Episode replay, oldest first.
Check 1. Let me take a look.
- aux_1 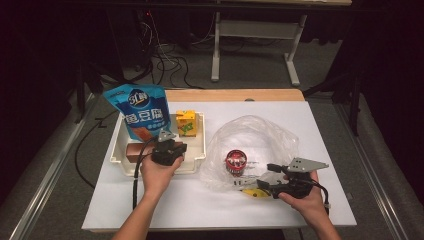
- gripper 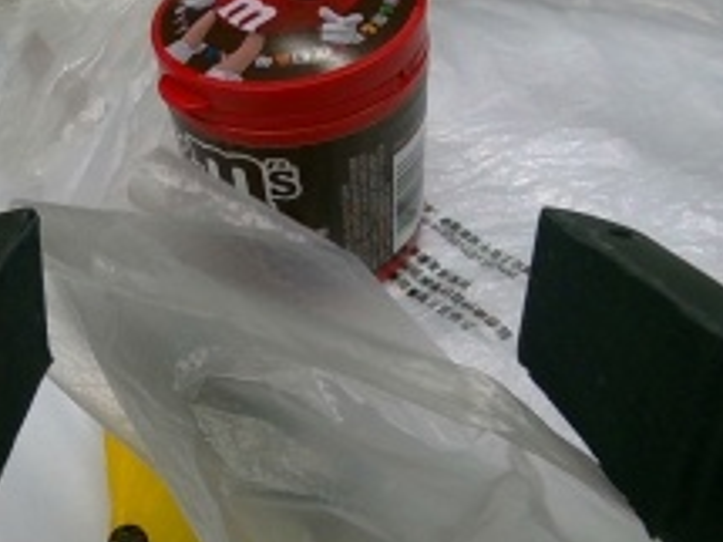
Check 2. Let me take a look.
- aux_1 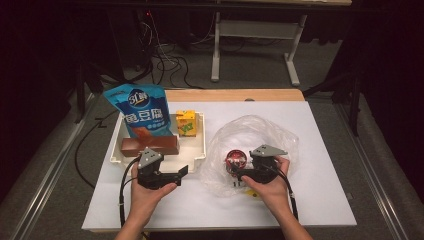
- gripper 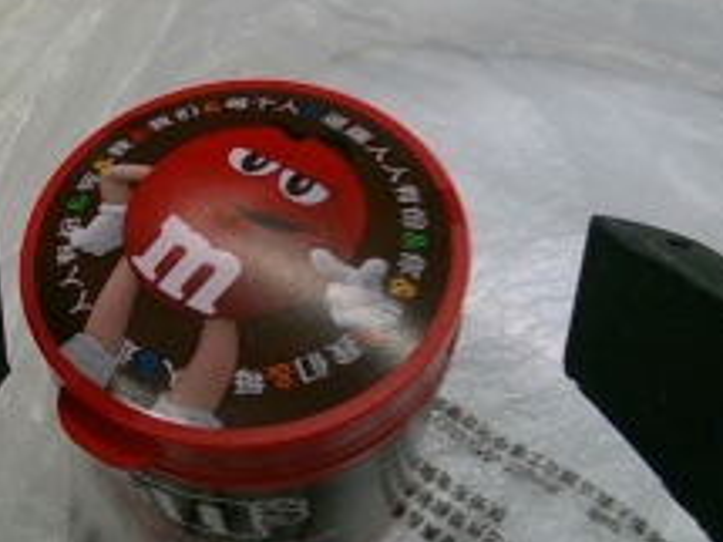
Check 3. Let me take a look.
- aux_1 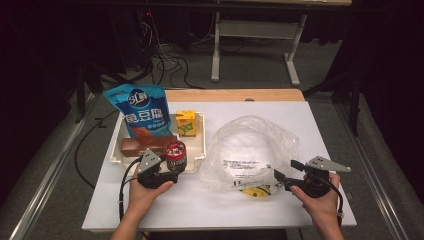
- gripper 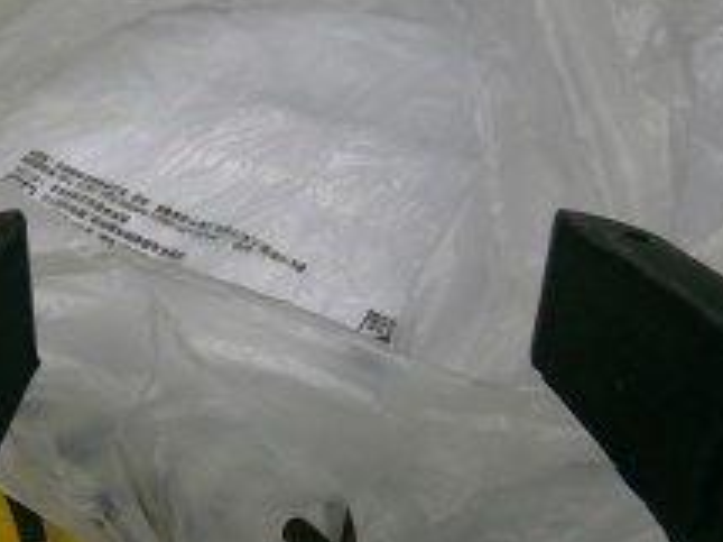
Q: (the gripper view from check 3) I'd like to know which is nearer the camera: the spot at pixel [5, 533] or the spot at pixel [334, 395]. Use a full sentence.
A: Depth-wise, of the spot at pixel [5, 533] and the spot at pixel [334, 395], the nearer is the spot at pixel [334, 395].
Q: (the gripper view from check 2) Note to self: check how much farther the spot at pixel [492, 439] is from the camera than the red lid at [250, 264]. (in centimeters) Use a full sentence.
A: Depth-wise, the spot at pixel [492, 439] exceeds the red lid at [250, 264] by 6.8 centimeters.
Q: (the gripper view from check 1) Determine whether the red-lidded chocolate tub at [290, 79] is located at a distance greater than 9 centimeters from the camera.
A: yes
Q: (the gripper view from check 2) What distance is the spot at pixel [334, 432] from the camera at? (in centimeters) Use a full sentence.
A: Measured from the camera, the spot at pixel [334, 432] is 9.1 centimeters away.
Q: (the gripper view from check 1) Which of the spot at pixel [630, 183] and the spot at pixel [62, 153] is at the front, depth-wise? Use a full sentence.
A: The spot at pixel [630, 183] and the spot at pixel [62, 153] differ in depth, and the closer of them is the spot at pixel [62, 153].
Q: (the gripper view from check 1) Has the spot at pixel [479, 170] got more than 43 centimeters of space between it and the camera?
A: no
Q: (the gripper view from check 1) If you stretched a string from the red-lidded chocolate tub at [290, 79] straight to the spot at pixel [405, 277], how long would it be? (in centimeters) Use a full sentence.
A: The vector from the red-lidded chocolate tub at [290, 79] to the spot at pixel [405, 277] has a length of 7.5 centimeters.
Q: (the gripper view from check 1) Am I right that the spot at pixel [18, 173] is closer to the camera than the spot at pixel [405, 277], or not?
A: yes
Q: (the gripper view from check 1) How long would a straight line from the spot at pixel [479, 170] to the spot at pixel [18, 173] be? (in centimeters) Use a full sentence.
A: The spot at pixel [18, 173] lies at a distance from the spot at pixel [479, 170] of about 13.5 centimeters.
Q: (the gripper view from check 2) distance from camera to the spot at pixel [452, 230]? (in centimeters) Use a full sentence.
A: By my estimate, the spot at pixel [452, 230] is 10.6 centimeters from the camera.
